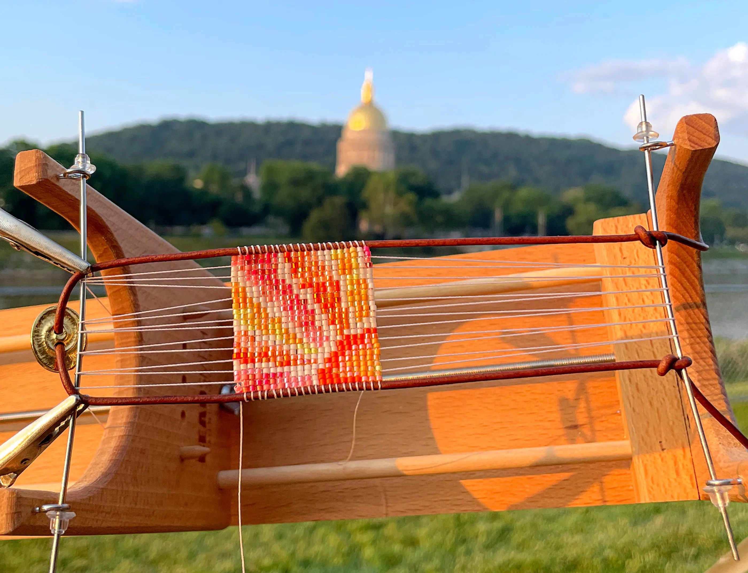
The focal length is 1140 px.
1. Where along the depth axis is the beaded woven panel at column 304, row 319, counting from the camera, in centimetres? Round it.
approx. 23 centimeters
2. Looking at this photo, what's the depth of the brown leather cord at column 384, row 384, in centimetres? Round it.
approx. 22 centimeters
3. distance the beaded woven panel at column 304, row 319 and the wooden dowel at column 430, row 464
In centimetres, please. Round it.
approx. 6 centimeters
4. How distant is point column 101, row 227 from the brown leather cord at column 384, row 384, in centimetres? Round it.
approx. 8 centimeters
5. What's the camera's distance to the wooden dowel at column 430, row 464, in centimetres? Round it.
approx. 27 centimeters
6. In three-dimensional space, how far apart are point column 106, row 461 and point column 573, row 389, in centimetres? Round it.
approx. 11 centimeters
